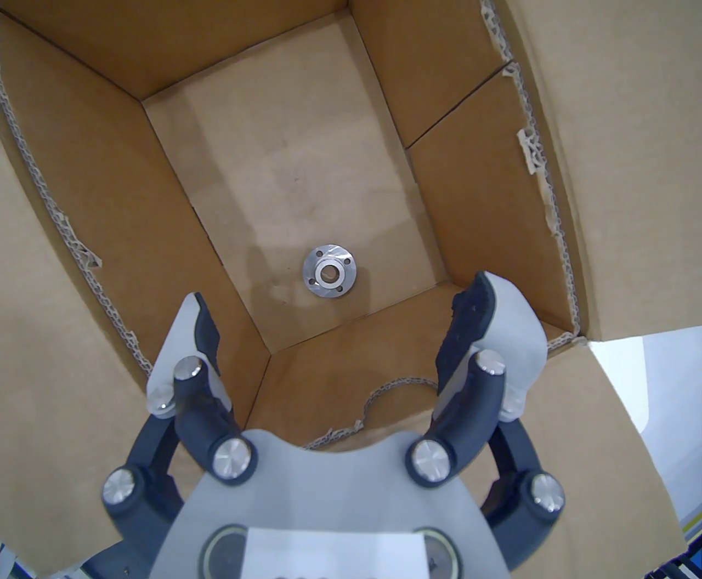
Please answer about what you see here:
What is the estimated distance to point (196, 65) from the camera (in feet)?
0.74

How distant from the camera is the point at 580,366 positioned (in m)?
0.14

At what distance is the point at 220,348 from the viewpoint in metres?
0.21

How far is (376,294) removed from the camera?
0.29 m

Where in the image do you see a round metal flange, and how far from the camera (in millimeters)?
[329,270], 273 millimeters

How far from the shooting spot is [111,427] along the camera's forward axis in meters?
0.13

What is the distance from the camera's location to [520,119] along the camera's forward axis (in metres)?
0.12

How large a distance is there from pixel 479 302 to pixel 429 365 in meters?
0.10

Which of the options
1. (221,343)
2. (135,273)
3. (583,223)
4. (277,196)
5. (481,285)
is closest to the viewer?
(481,285)

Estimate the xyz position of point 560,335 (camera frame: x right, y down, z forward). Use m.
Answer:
(0.131, 0.033, 0.145)

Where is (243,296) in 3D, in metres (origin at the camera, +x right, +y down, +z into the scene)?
(-0.104, 0.020, 0.282)

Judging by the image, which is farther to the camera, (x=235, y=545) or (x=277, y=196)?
(x=277, y=196)

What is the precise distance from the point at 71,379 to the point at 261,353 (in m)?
0.17

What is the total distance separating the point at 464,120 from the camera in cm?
16.3

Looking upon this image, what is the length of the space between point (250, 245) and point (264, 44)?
19.2 centimetres

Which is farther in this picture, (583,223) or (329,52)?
(329,52)

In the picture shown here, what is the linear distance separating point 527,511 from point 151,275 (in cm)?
20.6

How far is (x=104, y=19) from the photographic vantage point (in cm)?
14.4
